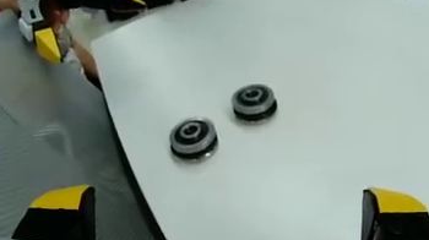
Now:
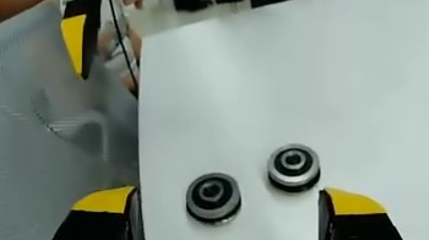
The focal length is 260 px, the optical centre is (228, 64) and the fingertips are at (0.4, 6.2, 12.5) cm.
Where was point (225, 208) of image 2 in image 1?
[204, 142]
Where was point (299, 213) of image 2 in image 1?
[266, 135]
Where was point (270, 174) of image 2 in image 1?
[234, 108]
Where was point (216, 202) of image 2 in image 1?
[196, 138]
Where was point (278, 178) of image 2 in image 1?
[242, 110]
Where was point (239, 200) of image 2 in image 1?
[215, 134]
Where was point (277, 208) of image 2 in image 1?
[246, 136]
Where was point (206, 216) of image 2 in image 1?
[189, 151]
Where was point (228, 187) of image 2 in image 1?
[204, 126]
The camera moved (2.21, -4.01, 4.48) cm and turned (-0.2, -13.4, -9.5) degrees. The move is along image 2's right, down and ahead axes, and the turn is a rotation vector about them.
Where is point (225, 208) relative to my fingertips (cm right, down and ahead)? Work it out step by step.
Same point in image 1: (204, 142)
Lens distortion: too large to triangulate
Depth ≈ 16.5 cm
Right of the camera ≈ -0.2 cm
Down from the camera ≈ 10.2 cm
From the fingertips = (right, down, depth) - fingertips = (-0.2, 10.2, 16.5) - (0.4, 6.2, 12.5) = (-0.6, 4.0, 4.0) cm
Between the fingers? no
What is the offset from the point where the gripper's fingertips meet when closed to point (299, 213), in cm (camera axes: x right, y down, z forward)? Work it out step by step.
Same point in image 1: (266, 135)
Lens distortion: too large to triangulate
Depth ≈ 16.6 cm
Right of the camera ≈ 5.3 cm
Down from the camera ≈ 11.1 cm
From the fingertips = (right, down, depth) - fingertips = (5.3, 11.1, 16.6) - (0.4, 6.2, 12.5) = (4.9, 4.9, 4.1) cm
Between the fingers? no
